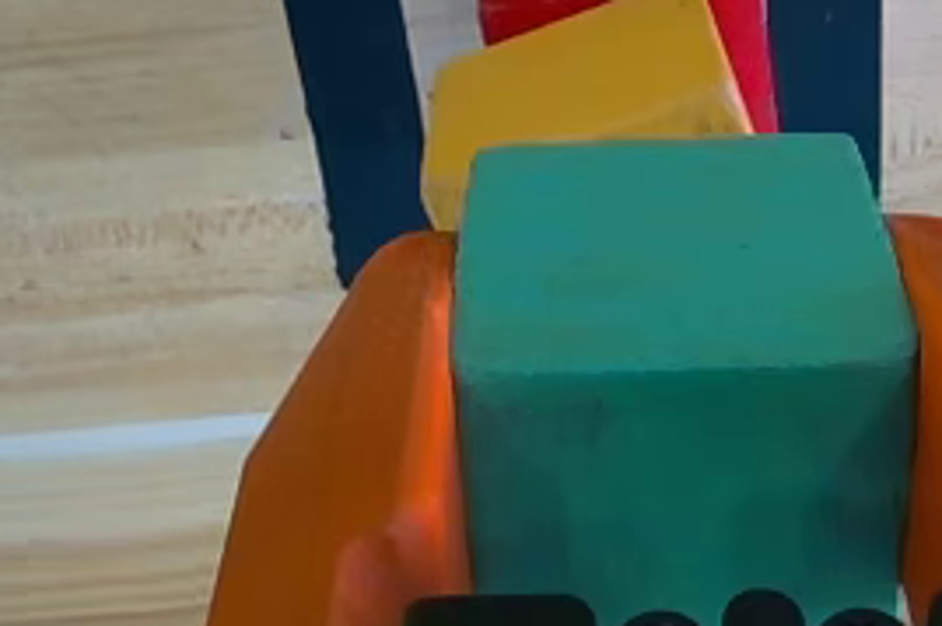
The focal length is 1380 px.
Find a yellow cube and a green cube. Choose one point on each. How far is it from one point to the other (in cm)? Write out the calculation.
Yellow cube: pixel (639, 64), depth ≈ 17.0 cm
Green cube: pixel (684, 326), depth ≈ 12.3 cm
Offset in the image plane ≈ 2.8 cm
Depth offset = 17.0 - 12.3 = 4.7 cm
Total distance = sqrt(offset in the image plane^2 + depth offset^2) = sqrt(2.8^2 + 4.7^2) = 5.5 cm
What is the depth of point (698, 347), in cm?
12.1
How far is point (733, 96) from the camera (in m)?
0.16
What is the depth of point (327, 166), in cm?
25.0
